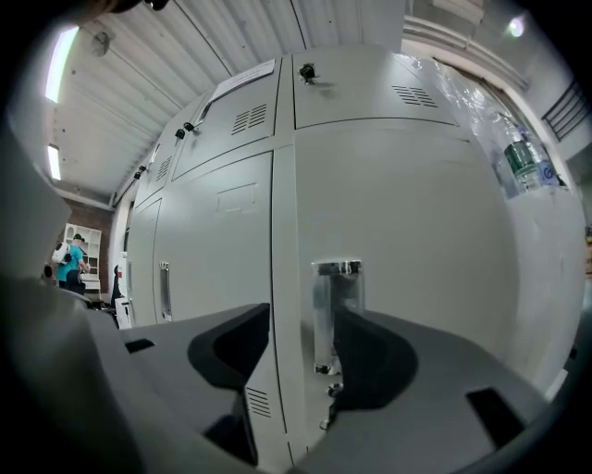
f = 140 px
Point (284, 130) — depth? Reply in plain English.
6.7 inches or so.
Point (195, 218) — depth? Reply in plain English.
7.3 inches or so.
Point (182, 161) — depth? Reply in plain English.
9.4 inches or so.
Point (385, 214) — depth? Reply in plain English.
4.7 inches or so.
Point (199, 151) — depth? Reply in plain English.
8.8 inches or so.
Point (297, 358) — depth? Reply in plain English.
4.6 inches or so.
